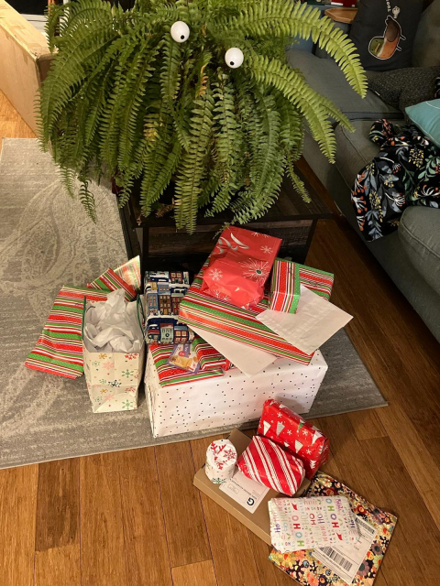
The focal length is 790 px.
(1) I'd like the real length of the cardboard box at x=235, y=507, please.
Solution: around 0.31 m
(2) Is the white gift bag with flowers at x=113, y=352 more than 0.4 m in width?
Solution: no
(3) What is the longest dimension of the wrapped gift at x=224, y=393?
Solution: around 0.46 m
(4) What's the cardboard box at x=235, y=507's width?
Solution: around 0.22 m
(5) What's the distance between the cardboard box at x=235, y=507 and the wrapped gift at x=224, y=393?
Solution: around 0.29 m
